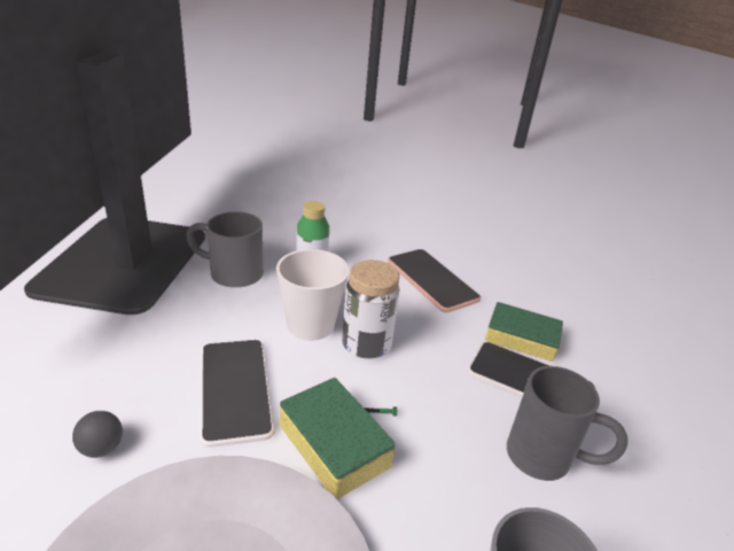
In the real scene, the cup at (306,303) and the sponge at (336,436) are separated by 0.174 m, point to point.
Comparing point (351,435) and the mug at (231,253), the smaller distance from the camera belongs to point (351,435).
Straight-line distance, the ball at (98,434) to the mug at (231,253): 0.295 m.
The sponge at (336,436) appears at a camera distance of 0.515 m.
